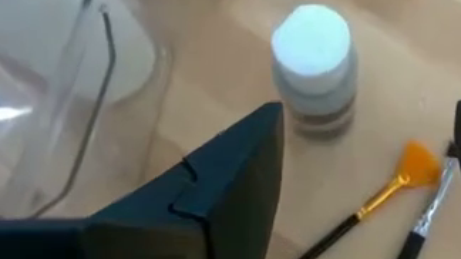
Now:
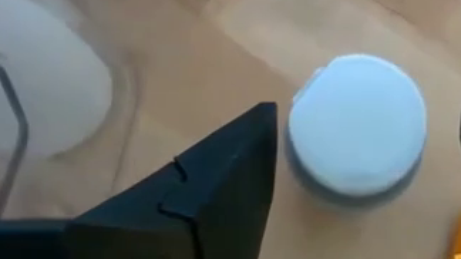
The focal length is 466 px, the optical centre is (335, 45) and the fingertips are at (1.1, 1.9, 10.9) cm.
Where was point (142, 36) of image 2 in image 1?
[176, 21]
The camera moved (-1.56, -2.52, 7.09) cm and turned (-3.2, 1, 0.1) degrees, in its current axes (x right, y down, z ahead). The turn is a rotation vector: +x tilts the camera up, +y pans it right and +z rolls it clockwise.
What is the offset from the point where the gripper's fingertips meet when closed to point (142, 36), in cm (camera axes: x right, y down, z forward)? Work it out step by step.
Match in image 1: (176, 21)
Lens distortion: small
Corrected for the turn = (176, 21) rotated by (3.2, -1, -0.1) degrees = (166, -5)
Parallax in y = -5 - 36 = -41 px
Pixels from centre = -5 - 45 = -50 px
Depth = (focal length * move down - pixels from centre * move ahead) / parallax = (466 * (-2.52) - (-50) * 7.09) / (-41) = (-1174.32 - (-354.5)) / (-41) = -819.82 / (-41) = 20.0 cm
Right of the camera = (x - centre x) * depth / focal length = (142 - 335) * 20.0 / 466 = -8.3 cm
Down from the camera = (y - centre y) * depth / focal length = (36 - 45) * 20.0 / 466 = -0.4 cm
From the fingertips = (right, down, depth) - fingertips = (-8.3, -0.4, 20.0) - (1.1, 1.9, 10.9) = (-9.4, -2.3, 9.1) cm
Is that point where the fingertips would close? no
